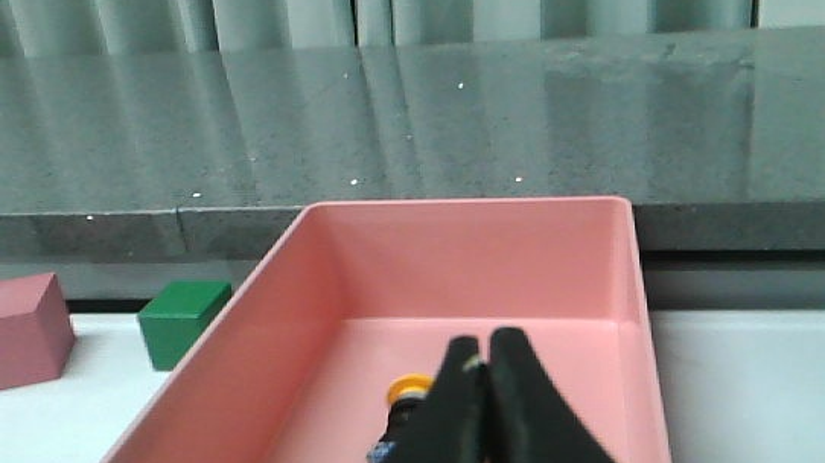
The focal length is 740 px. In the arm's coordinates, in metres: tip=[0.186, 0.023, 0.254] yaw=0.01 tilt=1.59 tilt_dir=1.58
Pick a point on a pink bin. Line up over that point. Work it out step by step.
Pink bin: pixel (248, 448)
Going straight down, the gripper lands: below the image
Offset right in the image ≈ -0.167 m
Offset up in the image ≈ 0.261 m
Image right, in the arm's axes = (cos(yaw), sin(yaw)) = (cos(0.01), sin(0.01)) = (1.000, 0.010)
Image up, in the arm's axes = (-sin(yaw), cos(yaw)) = (-0.010, 1.000)
Move = offset right × image right + offset up × image up = -0.167 × (1.000, 0.010) + 0.261 × (-0.010, 1.000) = (-0.170, 0.259) m
New position = tip + move = (0.186, 0.023) + (-0.170, 0.259) = (0.016, 0.282) m
Length of the move = √((-0.170)² + 0.259²) = 0.310 m
Lined up already (within 0.02 m)? 0.310 ≥ 0.02, so no
